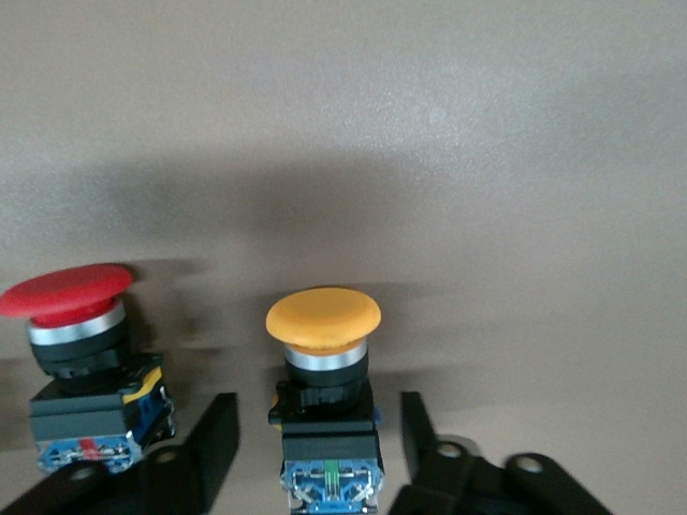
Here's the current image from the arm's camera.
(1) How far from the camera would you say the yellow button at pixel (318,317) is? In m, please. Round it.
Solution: Around 0.14 metres.
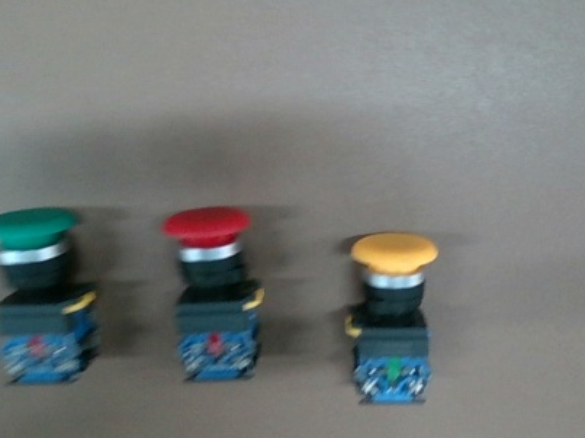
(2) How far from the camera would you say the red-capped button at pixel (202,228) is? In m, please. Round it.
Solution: Around 0.24 metres.
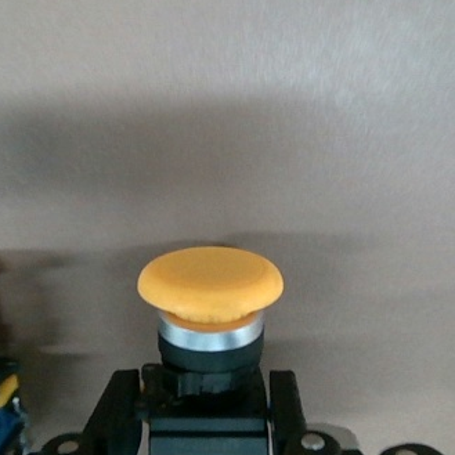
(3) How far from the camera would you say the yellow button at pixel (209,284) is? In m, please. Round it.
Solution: Around 0.15 metres.
